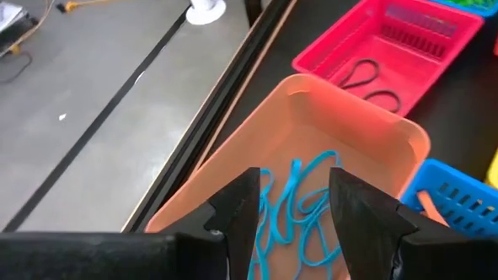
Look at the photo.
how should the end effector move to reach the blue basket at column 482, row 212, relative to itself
137 mm to the right, 63 mm down, 63 mm forward
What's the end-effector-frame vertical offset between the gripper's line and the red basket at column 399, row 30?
57 mm up
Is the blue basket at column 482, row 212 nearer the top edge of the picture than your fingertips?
no
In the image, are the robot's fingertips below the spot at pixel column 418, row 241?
no
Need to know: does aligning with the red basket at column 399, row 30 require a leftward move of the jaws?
no
